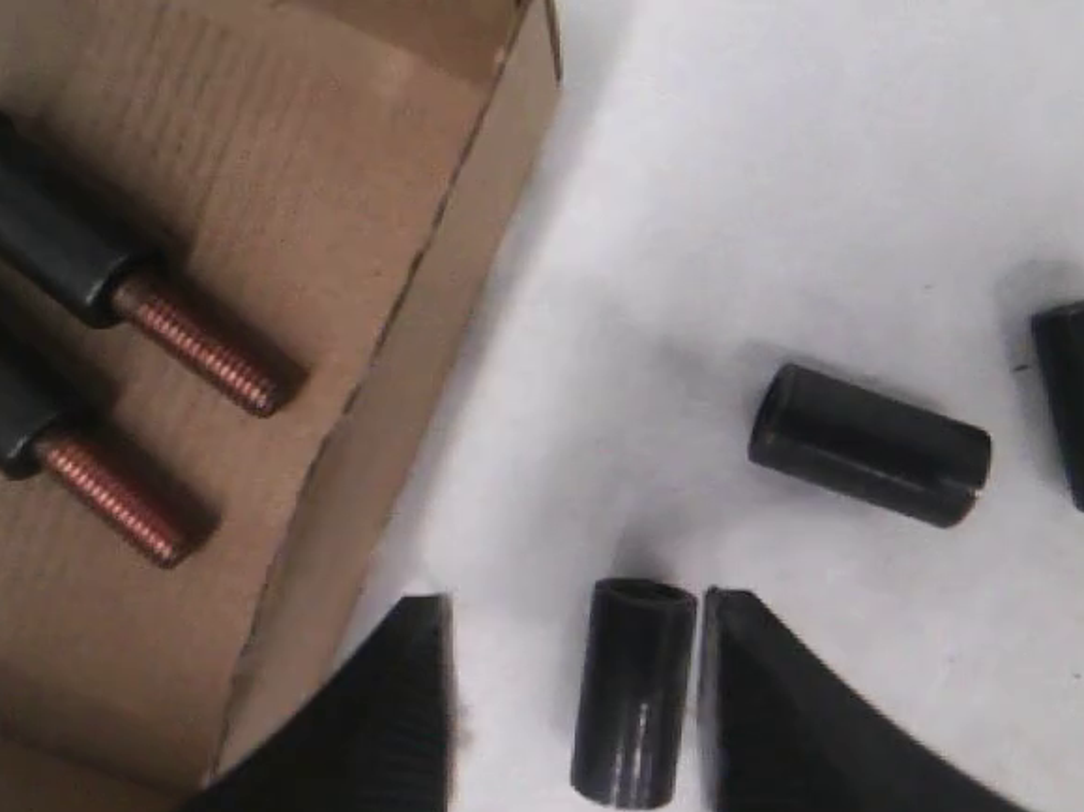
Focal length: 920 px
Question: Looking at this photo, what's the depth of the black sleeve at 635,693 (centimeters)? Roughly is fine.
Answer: 15 cm

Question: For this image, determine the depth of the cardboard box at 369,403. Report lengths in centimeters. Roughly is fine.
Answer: 12 cm

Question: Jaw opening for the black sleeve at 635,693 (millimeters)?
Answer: 17 mm

